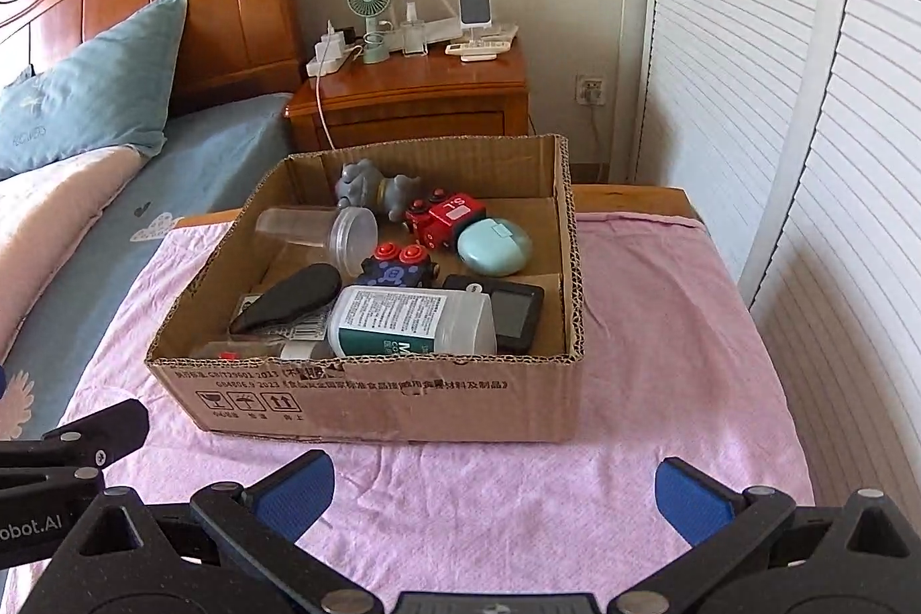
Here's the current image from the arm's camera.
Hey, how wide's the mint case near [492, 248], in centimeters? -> 5.5 cm.
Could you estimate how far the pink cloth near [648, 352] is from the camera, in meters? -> 0.330 m.
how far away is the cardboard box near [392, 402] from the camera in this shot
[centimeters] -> 25.5 cm.
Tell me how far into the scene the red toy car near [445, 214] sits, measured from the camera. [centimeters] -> 37.5 cm.
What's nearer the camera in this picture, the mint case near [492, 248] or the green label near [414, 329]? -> The green label.
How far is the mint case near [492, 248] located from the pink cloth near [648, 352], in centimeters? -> 13.1 cm.
